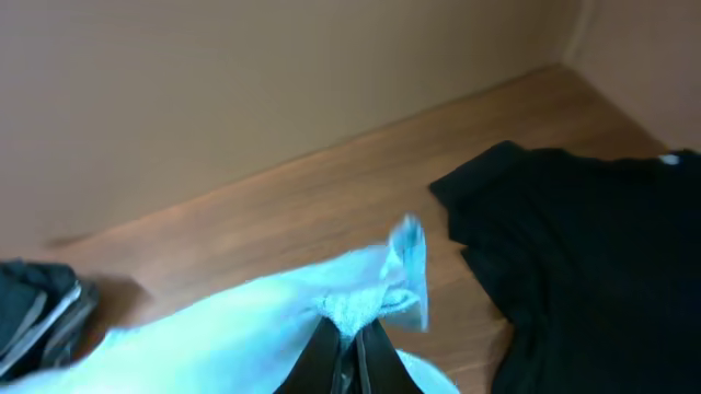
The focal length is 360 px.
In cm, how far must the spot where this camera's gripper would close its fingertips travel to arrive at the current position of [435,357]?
46.8

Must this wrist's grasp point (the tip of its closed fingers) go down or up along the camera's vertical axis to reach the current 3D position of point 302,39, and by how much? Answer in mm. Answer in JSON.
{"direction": "up", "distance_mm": 302}

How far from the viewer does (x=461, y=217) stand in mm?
611

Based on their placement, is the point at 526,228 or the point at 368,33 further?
the point at 368,33

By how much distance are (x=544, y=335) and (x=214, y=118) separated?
2.148ft

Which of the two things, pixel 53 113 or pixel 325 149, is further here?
pixel 325 149

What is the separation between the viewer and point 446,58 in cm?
70.4

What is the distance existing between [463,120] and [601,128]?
0.25 metres

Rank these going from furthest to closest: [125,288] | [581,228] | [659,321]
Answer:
[125,288]
[581,228]
[659,321]

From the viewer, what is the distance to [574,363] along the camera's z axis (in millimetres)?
442

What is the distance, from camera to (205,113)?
67.1 cm

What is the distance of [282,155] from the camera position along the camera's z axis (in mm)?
798

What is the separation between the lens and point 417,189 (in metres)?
0.68

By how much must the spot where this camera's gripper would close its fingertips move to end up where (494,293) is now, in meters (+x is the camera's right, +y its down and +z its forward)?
(0.219, 0.111, 0.431)

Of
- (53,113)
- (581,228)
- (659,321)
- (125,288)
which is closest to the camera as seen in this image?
(659,321)

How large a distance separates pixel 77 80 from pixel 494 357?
30.10 inches

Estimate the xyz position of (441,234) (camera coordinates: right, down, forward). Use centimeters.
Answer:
(16.2, 6.7, 60.9)

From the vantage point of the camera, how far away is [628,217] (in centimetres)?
53.6

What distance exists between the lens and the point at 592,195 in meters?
0.57

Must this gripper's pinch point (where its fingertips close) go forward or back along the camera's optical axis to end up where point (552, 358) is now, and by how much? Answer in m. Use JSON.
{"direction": "forward", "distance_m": 0.354}

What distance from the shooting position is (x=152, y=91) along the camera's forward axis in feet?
2.02

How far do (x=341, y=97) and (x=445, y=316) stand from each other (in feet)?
1.49

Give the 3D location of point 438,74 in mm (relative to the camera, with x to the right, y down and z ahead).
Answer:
(188, -249, 730)

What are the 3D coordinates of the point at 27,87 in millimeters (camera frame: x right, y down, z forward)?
(-509, -174, 562)

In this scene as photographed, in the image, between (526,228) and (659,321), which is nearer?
(659,321)

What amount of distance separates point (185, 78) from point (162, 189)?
0.29 metres

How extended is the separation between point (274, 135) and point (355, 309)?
0.70 metres
